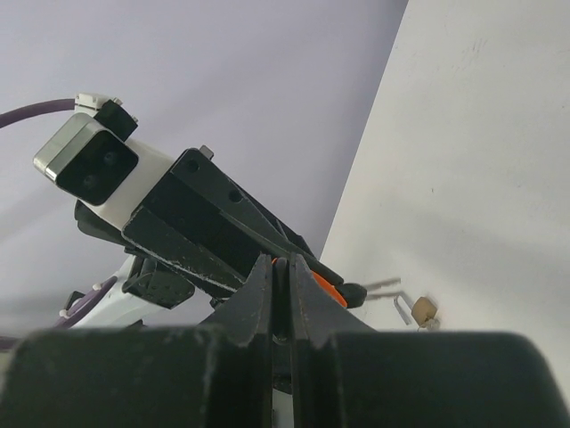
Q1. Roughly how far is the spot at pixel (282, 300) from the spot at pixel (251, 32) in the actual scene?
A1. roughly 0.726 m

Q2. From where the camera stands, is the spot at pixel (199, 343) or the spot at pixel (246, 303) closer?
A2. the spot at pixel (199, 343)

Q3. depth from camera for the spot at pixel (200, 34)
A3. roughly 0.688 m

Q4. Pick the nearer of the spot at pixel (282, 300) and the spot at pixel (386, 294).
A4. the spot at pixel (282, 300)

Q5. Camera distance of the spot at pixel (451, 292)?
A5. roughly 0.412 m

